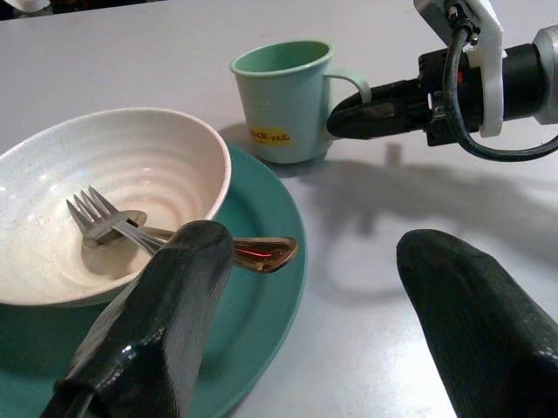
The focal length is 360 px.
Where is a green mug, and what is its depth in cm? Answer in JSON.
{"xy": [283, 77], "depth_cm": 24.5}
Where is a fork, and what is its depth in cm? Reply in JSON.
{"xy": [98, 218], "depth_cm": 23.2}
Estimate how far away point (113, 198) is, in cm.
25.0
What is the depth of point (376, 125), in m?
0.26
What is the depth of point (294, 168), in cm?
28.8
